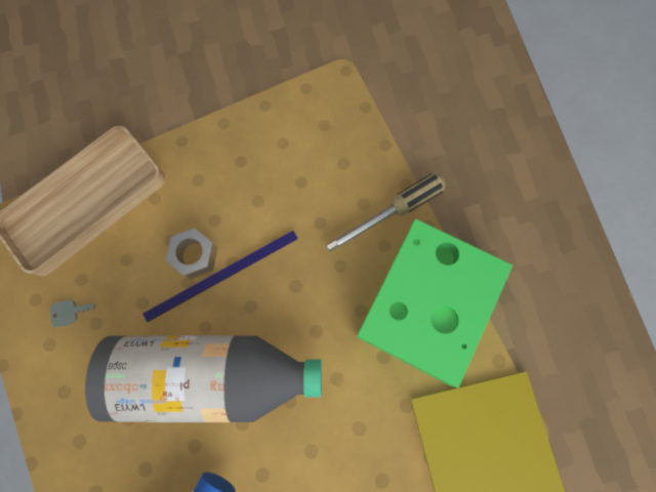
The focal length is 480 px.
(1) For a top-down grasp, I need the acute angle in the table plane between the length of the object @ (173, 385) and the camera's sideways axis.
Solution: 0 degrees
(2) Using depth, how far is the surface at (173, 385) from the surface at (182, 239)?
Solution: 13.5 cm
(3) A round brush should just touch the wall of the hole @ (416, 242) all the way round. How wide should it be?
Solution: 0.7 cm
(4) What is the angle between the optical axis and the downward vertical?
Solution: 13 degrees
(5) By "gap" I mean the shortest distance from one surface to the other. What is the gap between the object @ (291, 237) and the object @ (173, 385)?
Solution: 2.2 cm
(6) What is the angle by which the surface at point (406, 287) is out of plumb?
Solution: 90 degrees
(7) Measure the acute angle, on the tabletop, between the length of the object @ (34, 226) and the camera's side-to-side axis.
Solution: 40 degrees
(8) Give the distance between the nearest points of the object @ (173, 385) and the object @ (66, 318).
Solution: 4.9 cm
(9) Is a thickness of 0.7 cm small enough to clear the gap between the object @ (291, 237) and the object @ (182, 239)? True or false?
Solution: False
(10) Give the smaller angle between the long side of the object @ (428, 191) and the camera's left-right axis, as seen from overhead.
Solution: 31 degrees
